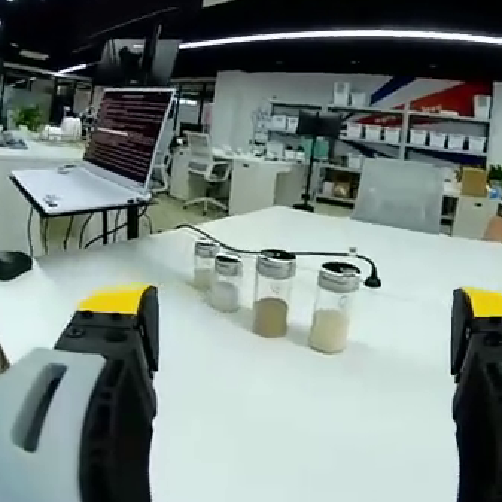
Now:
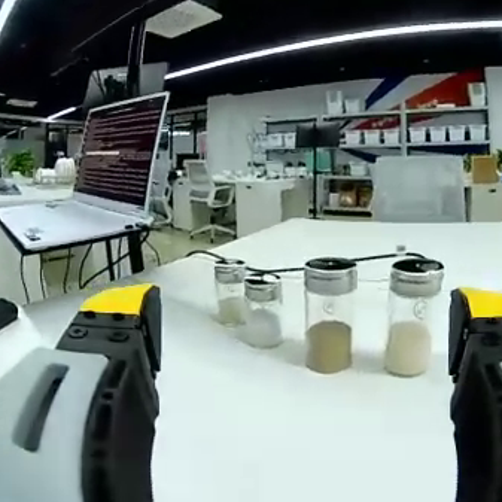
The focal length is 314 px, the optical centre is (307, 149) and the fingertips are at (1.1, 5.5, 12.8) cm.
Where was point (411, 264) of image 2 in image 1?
[337, 266]
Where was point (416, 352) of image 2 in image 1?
[336, 334]
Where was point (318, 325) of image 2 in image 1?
[264, 300]
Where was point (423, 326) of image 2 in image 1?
[344, 316]
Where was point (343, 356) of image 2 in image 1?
[280, 327]
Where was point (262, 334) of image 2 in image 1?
[223, 300]
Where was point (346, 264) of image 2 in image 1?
[290, 257]
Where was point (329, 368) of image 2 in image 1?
[269, 334]
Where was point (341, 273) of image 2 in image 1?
[284, 263]
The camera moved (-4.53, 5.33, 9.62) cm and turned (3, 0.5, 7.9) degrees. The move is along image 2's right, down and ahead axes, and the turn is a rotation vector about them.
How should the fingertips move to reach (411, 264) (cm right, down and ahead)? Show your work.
In image 1: (337, 266)
Lens distortion: too large to triangulate
Depth ≈ 29.2 cm
Right of the camera ≈ 10.6 cm
Down from the camera ≈ 11.7 cm
Offset = (right, down, depth) - fingertips = (10.6, 11.7, 29.2) - (1.1, 5.5, 12.8) = (9.5, 6.2, 16.4) cm
Would closing now pinch that exact spot? no
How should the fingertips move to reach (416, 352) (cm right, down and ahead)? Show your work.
In image 1: (336, 334)
Lens distortion: too large to triangulate
Depth ≈ 25.8 cm
Right of the camera ≈ 11.1 cm
Down from the camera ≈ 20.8 cm
Offset = (right, down, depth) - fingertips = (11.1, 20.8, 25.8) - (1.1, 5.5, 12.8) = (10.0, 15.3, 13.0) cm
Would closing now pinch that exact spot? no
